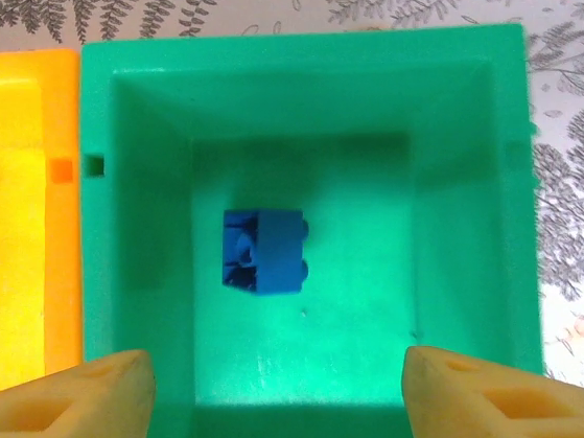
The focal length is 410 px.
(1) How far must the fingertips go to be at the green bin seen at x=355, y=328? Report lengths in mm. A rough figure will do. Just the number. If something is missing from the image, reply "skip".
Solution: 93
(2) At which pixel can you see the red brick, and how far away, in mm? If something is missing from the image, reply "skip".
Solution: skip
